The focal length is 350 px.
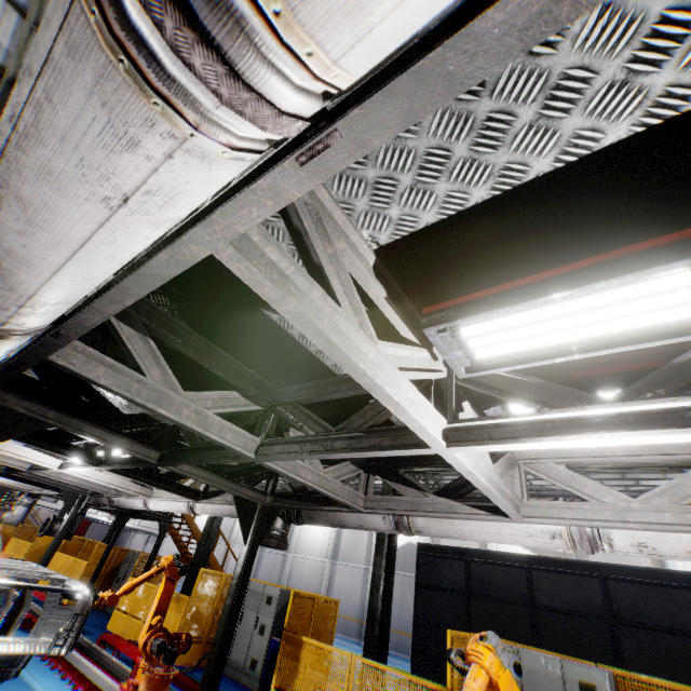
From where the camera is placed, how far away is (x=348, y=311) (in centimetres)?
181

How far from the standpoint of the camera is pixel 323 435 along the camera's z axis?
10.1 ft

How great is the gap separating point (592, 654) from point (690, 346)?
12059 mm

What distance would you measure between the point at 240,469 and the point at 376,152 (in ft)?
17.2

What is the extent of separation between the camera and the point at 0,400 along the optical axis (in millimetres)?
3547

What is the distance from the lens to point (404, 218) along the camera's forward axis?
6.26 ft

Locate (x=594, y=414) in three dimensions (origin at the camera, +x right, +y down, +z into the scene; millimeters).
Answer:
(1415, 390, 1964)

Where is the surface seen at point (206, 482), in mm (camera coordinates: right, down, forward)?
(-2042, 2011, 5086)

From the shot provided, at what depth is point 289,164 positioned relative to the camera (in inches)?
36.9

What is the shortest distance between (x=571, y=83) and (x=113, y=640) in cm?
1225

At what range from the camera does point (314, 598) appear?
29.6 ft

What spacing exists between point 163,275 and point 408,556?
86.6 ft

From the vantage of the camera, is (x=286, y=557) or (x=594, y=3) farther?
(x=286, y=557)

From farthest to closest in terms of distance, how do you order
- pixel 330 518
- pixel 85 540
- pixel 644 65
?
pixel 85 540 > pixel 330 518 > pixel 644 65

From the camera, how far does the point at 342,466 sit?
459cm

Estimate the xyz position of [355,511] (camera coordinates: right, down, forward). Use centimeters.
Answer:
(14, 228, 476)

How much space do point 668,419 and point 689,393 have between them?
17cm

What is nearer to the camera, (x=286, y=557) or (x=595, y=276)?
(x=595, y=276)

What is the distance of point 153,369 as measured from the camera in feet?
9.55

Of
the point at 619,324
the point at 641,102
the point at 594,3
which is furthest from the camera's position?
the point at 619,324

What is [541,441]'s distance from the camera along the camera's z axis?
2027mm

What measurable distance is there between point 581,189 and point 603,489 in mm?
3073

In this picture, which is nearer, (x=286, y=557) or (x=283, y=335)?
(x=283, y=335)
